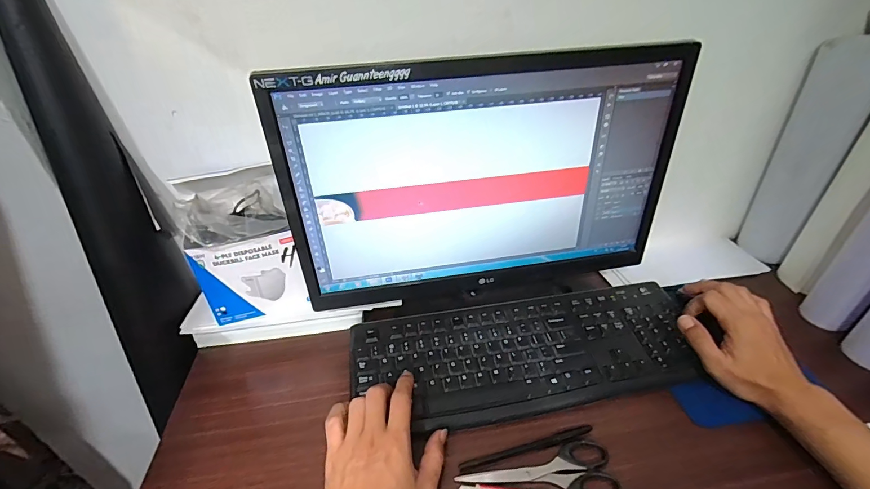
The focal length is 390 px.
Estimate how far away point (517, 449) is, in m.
0.397
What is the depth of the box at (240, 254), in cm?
48.7
